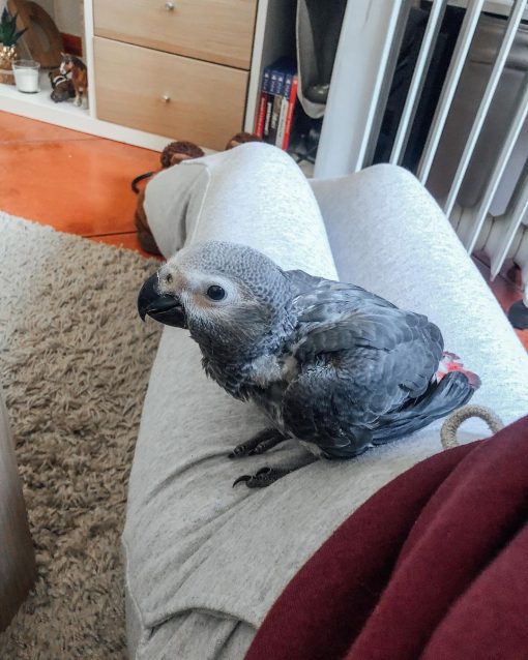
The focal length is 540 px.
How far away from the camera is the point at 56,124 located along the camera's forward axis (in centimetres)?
209

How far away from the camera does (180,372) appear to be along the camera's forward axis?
718 mm

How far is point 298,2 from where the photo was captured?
1.53 meters

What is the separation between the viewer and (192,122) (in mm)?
1896

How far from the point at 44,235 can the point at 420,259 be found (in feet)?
3.59

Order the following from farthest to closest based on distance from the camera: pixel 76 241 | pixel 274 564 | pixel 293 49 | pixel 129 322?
pixel 293 49, pixel 76 241, pixel 129 322, pixel 274 564

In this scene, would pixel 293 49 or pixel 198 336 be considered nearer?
pixel 198 336

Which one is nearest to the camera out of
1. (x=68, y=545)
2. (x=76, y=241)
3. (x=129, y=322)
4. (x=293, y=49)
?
(x=68, y=545)

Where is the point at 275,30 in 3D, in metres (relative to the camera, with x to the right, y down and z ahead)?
(0.04, -0.96, 1.74)

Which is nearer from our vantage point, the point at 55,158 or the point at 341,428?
the point at 341,428

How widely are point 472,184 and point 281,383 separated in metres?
1.13

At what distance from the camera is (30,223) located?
5.07ft

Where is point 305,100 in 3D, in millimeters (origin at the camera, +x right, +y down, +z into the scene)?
(130, -710, 1671)

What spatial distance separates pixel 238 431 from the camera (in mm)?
642

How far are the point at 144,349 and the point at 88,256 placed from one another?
396 millimetres

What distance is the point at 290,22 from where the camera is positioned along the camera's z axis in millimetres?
1828

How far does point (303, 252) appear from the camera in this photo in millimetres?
796

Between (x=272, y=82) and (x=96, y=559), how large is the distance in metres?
1.48

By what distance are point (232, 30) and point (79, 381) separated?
1210 millimetres

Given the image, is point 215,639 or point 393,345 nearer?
point 215,639

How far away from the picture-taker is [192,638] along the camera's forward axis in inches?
18.5

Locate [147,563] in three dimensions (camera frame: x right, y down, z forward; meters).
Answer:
(-0.12, 0.24, 0.55)

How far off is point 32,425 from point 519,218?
1.24 meters
